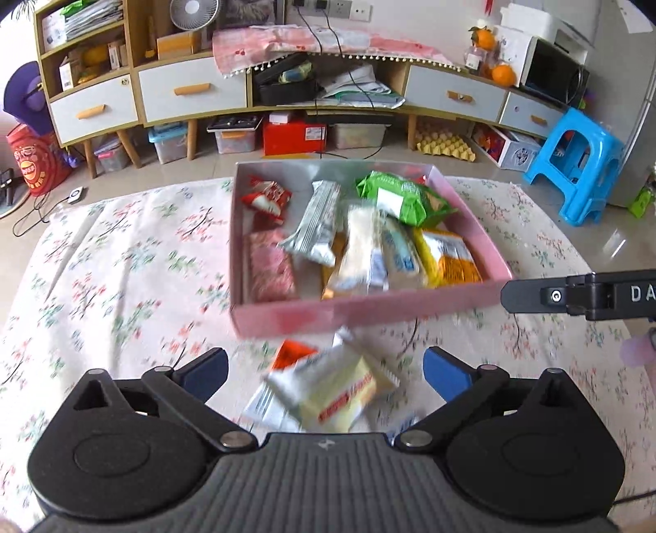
farther-by pixel x=545, y=123 vs pixel x=222, y=319	78.2 cm
greater camera distance (pixel x=288, y=99, pixel x=425, y=433)	pixel x=288, y=99
farther from lens, pixel x=548, y=117 or pixel x=288, y=249	pixel x=548, y=117
line length pixel x=288, y=99 to pixel x=425, y=433	103.9 cm
pixel x=437, y=284 distance from viewpoint	25.4 cm
